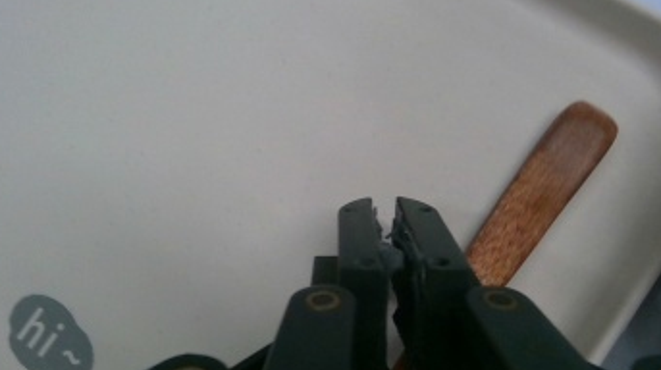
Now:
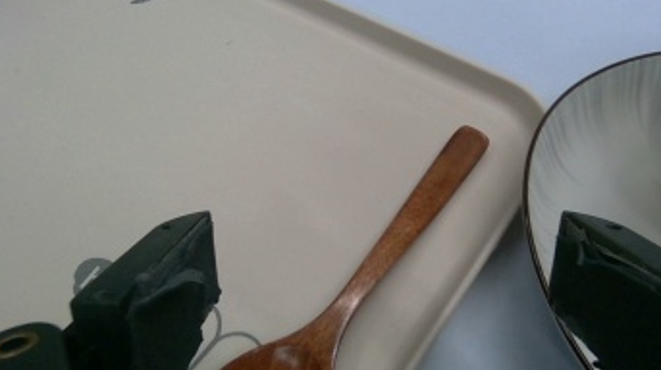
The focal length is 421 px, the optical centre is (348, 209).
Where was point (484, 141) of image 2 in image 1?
[611, 131]
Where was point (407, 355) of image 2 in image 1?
out of view
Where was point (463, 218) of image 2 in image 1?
[565, 257]
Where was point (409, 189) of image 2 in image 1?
[483, 204]
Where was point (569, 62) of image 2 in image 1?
out of view
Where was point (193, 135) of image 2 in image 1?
[165, 102]
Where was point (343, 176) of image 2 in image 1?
[384, 177]
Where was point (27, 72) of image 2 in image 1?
out of view
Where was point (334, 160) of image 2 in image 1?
[370, 150]
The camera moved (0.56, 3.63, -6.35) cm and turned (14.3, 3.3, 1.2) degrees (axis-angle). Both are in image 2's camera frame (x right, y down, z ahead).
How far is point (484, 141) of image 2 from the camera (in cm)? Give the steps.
Match in image 1: (611, 131)
Lens distortion: small
With the camera's turn undone = (611, 131) rotated by (-14.3, -3.3, -1.2) degrees = (574, 233)
Shift in y = 233 - 141 = 92 px
Pixels from centre = 233 - 209 = 24 px
Depth = (focal length * move down - pixels from centre * move ahead) / shift = (421 * 3.63 - 24 * (-6.35)) / 92 = (1528.23 - (-152.4)) / 92 = 1680.63 / 92 = 18.3 cm
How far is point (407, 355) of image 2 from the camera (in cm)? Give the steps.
Match in image 1: out of view, so can't triangulate
Depth by eye ~ 14.8 cm
